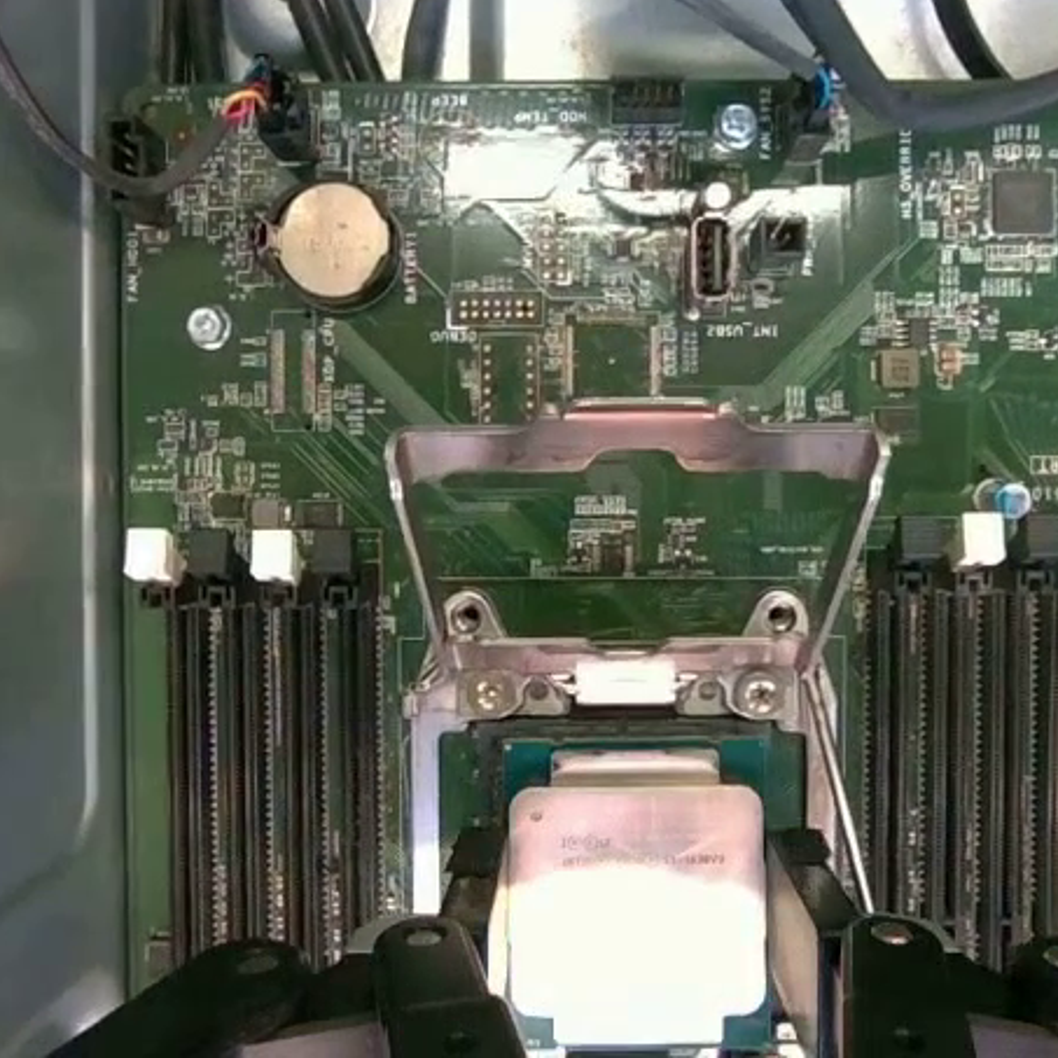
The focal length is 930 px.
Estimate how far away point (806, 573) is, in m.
0.166
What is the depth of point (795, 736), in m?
0.164
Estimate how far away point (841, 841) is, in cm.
16.4
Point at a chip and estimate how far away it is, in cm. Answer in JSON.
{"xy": [1024, 195], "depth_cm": 16.5}
